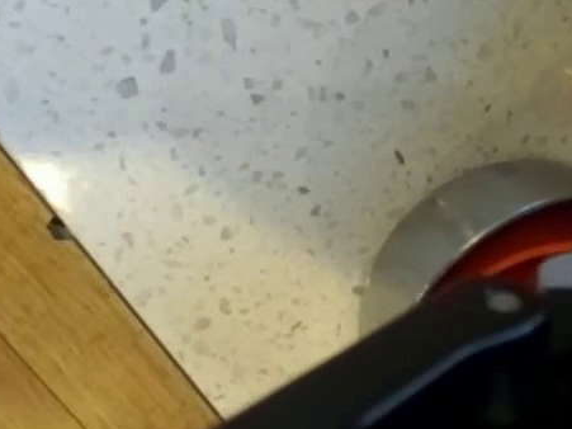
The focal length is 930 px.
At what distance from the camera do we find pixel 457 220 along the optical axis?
20.7cm

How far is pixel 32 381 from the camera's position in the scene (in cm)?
129.7

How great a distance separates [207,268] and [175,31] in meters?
0.06

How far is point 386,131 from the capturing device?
0.23 meters

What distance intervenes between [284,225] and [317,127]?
2.6 cm

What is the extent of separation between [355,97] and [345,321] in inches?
2.32

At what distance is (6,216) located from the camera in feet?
4.01

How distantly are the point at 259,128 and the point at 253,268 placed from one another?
3.5cm

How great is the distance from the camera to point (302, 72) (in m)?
0.22

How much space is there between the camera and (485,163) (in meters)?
0.23

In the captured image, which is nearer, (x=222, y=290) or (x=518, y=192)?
(x=518, y=192)

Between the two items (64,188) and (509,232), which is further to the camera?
(64,188)

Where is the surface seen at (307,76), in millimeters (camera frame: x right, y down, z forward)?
(5, -33, 221)

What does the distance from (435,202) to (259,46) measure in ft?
0.18

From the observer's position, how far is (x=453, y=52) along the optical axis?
222 millimetres

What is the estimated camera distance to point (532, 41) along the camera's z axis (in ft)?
0.73

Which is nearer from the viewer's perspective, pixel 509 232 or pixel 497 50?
pixel 509 232

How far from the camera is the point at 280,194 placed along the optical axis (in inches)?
9.04

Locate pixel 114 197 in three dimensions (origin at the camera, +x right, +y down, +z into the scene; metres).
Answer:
(-0.038, -0.004, 0.225)

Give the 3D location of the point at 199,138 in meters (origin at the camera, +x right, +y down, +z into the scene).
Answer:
(-0.019, -0.018, 0.223)
